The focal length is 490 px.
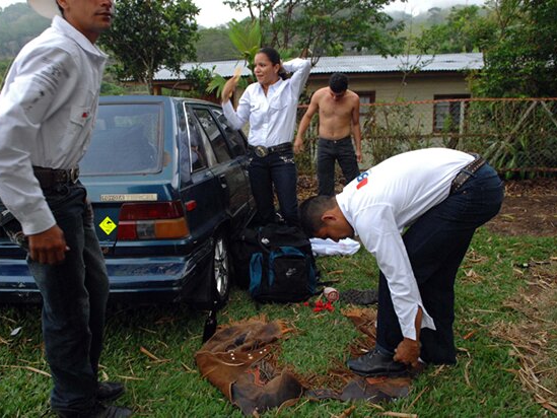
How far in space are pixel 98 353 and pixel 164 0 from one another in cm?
791

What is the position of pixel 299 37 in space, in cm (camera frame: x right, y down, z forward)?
(56, -456, 1299)

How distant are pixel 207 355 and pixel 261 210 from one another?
1976 millimetres

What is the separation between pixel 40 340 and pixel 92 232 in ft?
4.59

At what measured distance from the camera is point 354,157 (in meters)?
5.73

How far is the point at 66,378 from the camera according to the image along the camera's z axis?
2.22 meters

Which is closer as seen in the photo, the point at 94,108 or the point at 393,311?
the point at 94,108

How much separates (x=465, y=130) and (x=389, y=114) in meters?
1.40

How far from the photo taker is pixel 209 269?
11.1 feet

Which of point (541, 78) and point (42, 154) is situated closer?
point (42, 154)

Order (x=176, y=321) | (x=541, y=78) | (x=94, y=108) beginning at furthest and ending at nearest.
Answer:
(x=541, y=78), (x=176, y=321), (x=94, y=108)

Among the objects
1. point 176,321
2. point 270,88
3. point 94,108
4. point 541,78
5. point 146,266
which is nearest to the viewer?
point 94,108

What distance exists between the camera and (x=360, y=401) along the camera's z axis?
100 inches

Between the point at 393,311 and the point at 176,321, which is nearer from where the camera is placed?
the point at 393,311

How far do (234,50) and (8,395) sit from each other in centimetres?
930

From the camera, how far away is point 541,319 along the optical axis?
3.45m

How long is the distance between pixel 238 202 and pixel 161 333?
58.2 inches

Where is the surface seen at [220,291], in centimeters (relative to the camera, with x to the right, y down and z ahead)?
(-44, 63, 374)

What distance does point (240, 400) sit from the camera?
2555mm

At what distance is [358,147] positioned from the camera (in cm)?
599

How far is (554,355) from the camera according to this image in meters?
2.96

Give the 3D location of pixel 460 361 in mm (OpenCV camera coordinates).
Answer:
(1078, 906, 2916)

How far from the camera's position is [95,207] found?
295 centimetres
